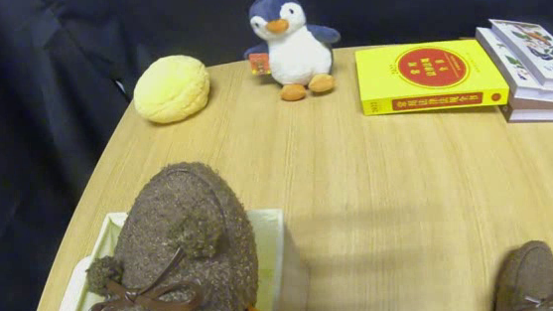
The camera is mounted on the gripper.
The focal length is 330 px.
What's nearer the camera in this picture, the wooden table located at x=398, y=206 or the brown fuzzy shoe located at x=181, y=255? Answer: brown fuzzy shoe
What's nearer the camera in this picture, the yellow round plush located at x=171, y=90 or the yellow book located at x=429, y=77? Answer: yellow book
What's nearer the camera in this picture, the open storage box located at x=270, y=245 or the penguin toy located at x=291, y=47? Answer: open storage box
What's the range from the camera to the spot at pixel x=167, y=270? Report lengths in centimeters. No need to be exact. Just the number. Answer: 12
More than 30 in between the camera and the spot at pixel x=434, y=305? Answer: nope
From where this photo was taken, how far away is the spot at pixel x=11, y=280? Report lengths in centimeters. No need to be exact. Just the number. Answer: 61
